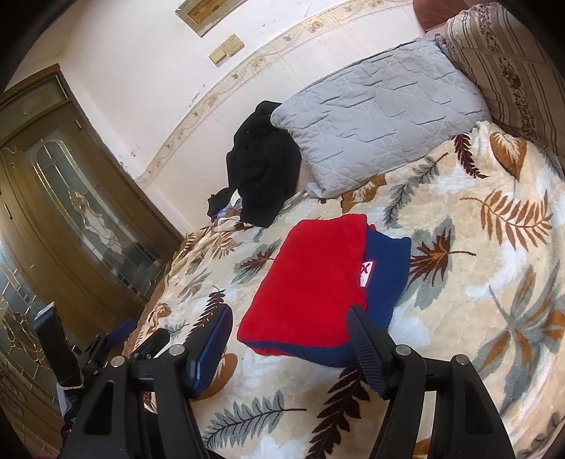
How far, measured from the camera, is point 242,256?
609 millimetres

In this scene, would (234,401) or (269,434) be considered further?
(234,401)

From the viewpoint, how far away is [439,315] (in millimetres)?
193

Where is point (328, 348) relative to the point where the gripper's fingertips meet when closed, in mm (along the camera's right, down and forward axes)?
(41, 63, 70)

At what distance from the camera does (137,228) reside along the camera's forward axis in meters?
1.180

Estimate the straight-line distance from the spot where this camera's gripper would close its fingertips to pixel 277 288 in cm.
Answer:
18.7

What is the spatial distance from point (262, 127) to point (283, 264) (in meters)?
0.671

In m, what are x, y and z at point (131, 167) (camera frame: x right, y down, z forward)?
(-1.097, -0.580, 1.167)

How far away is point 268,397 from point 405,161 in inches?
20.83

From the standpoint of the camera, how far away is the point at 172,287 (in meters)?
0.785

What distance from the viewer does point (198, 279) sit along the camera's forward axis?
65.8cm

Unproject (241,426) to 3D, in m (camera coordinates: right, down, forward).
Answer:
(-0.063, 0.246, 0.221)

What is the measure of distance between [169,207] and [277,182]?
3.567ft

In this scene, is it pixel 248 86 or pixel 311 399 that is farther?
pixel 248 86

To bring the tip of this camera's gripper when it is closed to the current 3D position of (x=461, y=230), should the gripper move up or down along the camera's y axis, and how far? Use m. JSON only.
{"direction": "up", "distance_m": 0.064}

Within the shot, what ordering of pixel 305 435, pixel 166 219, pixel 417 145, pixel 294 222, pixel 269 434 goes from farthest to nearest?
pixel 166 219 → pixel 294 222 → pixel 417 145 → pixel 269 434 → pixel 305 435

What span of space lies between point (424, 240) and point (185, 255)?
2.995 feet

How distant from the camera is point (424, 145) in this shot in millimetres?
384

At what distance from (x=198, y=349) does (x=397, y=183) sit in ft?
1.513

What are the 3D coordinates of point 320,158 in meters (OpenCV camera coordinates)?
(0.083, -0.225, 0.501)

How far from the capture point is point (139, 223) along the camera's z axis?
1202 mm

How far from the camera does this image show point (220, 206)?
1037 millimetres

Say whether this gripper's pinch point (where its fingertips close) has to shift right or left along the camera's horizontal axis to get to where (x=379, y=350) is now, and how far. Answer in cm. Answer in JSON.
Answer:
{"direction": "right", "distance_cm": 3.7}

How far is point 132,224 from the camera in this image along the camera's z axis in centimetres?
115.3

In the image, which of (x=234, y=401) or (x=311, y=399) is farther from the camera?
(x=234, y=401)

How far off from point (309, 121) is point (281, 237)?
0.331 meters

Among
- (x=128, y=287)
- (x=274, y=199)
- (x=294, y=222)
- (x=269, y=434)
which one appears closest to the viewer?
(x=269, y=434)
